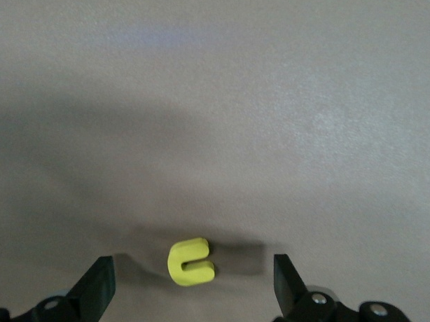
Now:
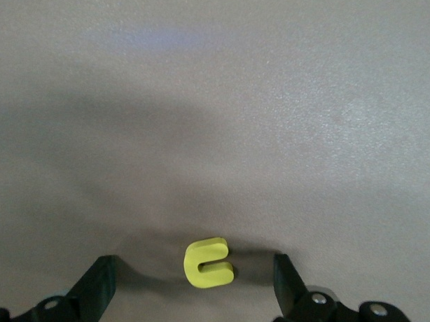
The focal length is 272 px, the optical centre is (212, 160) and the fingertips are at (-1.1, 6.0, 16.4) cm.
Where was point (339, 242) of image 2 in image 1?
[312, 241]
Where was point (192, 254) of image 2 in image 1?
[175, 254]
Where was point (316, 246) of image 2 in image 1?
[291, 245]
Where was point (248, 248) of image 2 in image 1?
[229, 247]
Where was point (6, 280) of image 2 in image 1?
[4, 275]
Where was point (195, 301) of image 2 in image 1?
[182, 294]
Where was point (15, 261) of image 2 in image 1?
[13, 257]
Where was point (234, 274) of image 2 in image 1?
[215, 272]
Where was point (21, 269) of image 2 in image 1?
[18, 264]
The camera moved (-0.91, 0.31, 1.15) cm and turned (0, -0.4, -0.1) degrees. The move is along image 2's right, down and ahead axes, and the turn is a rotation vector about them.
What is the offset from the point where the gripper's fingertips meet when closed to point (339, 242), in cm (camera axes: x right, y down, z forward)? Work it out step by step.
Same point in image 1: (312, 241)
Lens distortion: small
Without the rotation = (312, 241) rotated by (0, 0.4, 0.1) degrees = (314, 241)
Shift in x = 314 - 339 = -25 px
Pixels from centre = 314 - 212 = 102 px
Depth = (focal length × move right - pixels from centre × move ahead) / shift = (272 × (-0.91) - 102 × 1.15) / (-25) = (-247.52 - 117.3) / (-25) = -364.82 / (-25) = 14.6 cm
Right of the camera = (x - centre x) × depth / focal length = (339 - 212) × 14.6 / 272 = 6.8 cm
Down from the camera = (y - centre y) × depth / focal length = (242 - 160) × 14.6 / 272 = 4.4 cm
From the fingertips = (right, down, depth) - fingertips = (6.8, 4.4, 14.6) - (-1.1, 6.0, 16.4) = (7.9, -1.6, -1.8) cm
Would the fingertips close on that exact spot? no
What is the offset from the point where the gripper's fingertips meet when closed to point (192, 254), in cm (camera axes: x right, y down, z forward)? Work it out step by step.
Same point in image 1: (175, 254)
Lens distortion: small
Without the rotation = (175, 254) rotated by (0, 0.4, 0.1) degrees = (177, 254)
Shift in x = 177 - 192 = -15 px
Pixels from centre = 177 - 212 = -35 px
Depth = (focal length × move right - pixels from centre × move ahead) / shift = (272 × (-0.91) - (-35) × 1.15) / (-15) = (-247.52 - (-40.25)) / (-15) = -207.27 / (-15) = 13.8 cm
Right of the camera = (x - centre x) × depth / focal length = (192 - 212) × 13.8 / 272 = -1.0 cm
Down from the camera = (y - centre y) × depth / focal length = (254 - 160) × 13.8 / 272 = 4.8 cm
From the fingertips = (right, down, depth) - fingertips = (-1.0, 4.8, 13.8) - (-1.1, 6.0, 16.4) = (0.1, -1.2, -2.6) cm
Would the fingertips close on that exact spot? maybe
